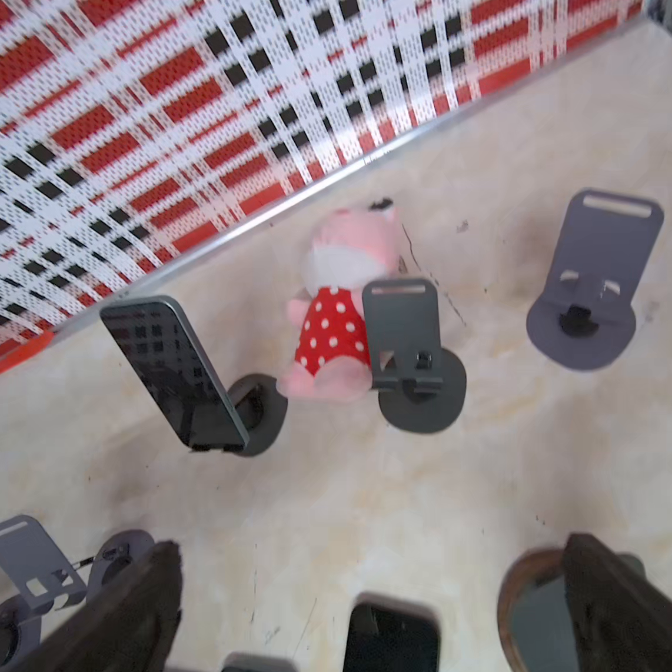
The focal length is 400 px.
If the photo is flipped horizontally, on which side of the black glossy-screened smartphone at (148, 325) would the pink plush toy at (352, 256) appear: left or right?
left
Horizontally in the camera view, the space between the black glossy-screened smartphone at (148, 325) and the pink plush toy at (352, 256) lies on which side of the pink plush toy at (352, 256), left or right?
left
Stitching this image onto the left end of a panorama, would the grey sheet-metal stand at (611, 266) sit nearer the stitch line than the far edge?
yes
